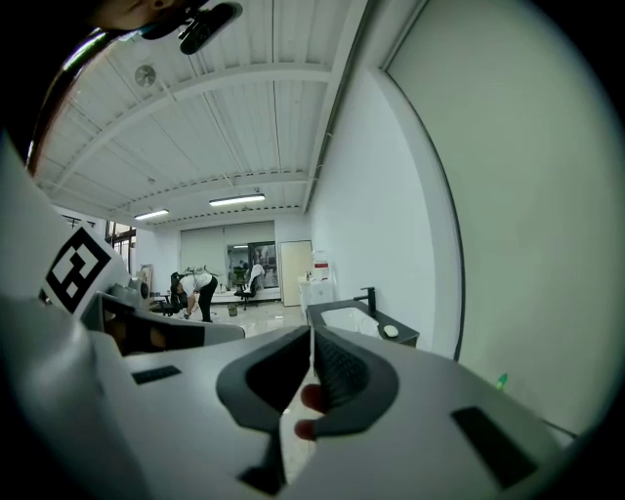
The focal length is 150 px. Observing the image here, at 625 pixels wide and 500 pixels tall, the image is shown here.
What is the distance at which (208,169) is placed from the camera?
6.594 ft

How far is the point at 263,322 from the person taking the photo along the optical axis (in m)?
2.604

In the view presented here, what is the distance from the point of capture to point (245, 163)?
210.2 centimetres

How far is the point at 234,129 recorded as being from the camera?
4.626 ft

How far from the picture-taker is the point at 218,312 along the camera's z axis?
3.087m

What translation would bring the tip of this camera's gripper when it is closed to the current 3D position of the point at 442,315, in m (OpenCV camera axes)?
(0.559, 0.224, 0.373)

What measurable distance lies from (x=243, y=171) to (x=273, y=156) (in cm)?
66.1

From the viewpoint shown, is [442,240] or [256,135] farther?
[256,135]

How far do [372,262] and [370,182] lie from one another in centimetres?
55.8

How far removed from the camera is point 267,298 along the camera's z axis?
3.914 m

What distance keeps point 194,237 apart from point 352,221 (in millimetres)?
4626

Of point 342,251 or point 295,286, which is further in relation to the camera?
point 295,286

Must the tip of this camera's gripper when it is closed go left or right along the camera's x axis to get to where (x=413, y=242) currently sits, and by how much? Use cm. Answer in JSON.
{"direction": "right", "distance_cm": 47.2}

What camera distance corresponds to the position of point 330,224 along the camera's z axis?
6.629 ft

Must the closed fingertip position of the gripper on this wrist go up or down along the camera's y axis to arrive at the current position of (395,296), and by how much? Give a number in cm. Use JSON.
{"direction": "down", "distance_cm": 20.4}

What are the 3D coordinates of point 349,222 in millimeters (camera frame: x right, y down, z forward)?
(337, -276, 1361)

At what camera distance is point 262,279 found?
3.939 metres

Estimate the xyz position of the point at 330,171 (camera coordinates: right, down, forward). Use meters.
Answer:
(0.222, -1.052, 1.792)

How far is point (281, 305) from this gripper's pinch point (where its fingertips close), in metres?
3.889

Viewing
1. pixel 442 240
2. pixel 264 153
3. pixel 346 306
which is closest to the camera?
pixel 442 240

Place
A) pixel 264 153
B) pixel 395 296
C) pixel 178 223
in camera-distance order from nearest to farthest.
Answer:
pixel 395 296 < pixel 264 153 < pixel 178 223

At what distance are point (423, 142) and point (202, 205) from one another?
4.347 meters

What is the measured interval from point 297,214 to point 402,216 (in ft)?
12.001

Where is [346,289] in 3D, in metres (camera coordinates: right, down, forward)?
(0.358, 0.423, 1.570)

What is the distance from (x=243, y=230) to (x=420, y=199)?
167.05 inches

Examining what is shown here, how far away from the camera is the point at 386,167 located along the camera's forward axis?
727mm
